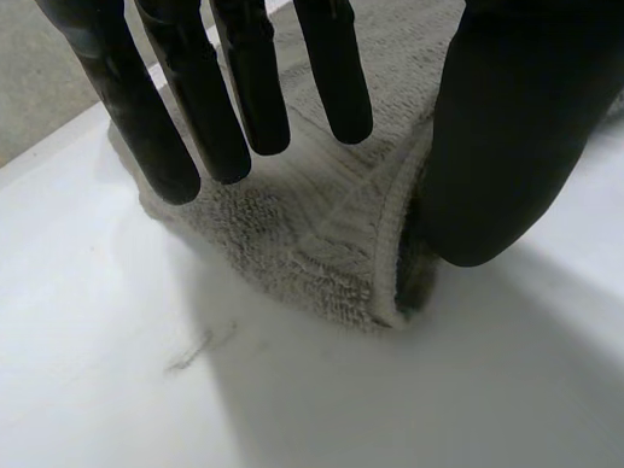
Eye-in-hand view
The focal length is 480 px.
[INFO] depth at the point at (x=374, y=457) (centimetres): 10.3
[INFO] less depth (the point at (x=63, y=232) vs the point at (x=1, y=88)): point at (x=63, y=232)
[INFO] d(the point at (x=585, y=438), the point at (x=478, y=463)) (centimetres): 2.1
